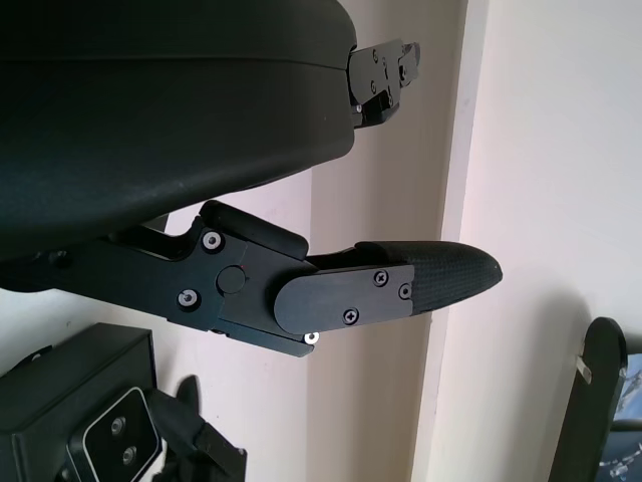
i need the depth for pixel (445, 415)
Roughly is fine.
0.69 meters.
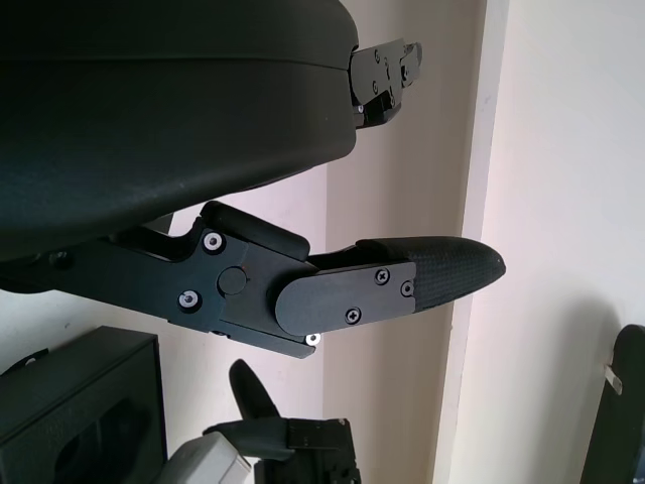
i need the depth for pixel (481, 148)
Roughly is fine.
0.48 meters.
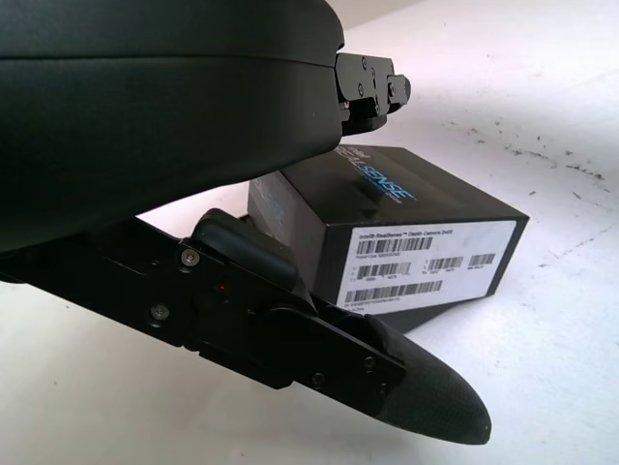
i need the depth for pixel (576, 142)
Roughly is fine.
0.26 meters.
